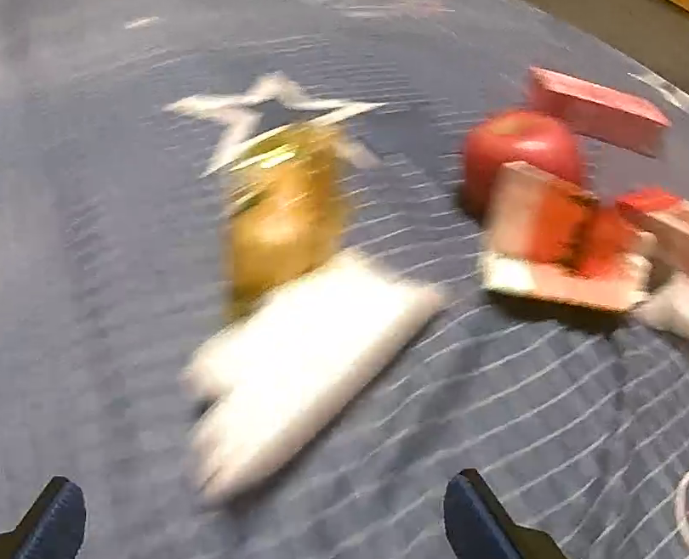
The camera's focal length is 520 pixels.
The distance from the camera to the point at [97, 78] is 379 mm.
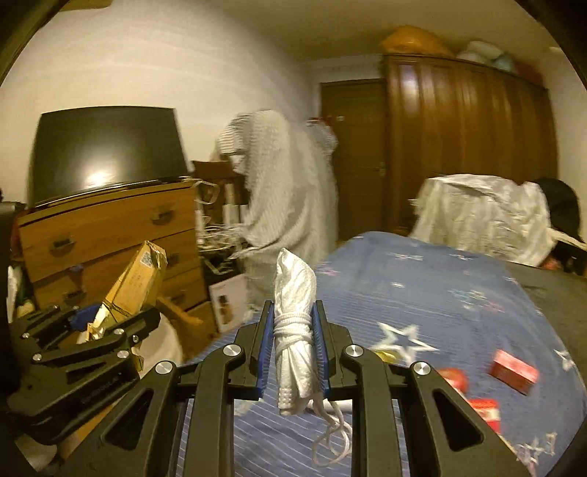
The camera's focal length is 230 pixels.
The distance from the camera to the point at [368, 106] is 2137 mm.
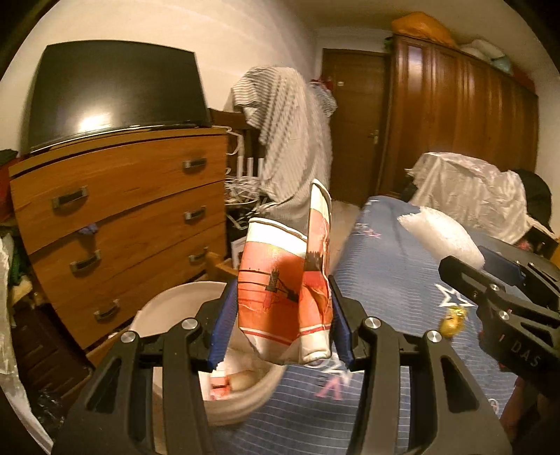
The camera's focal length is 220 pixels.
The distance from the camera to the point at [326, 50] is 1997 mm.
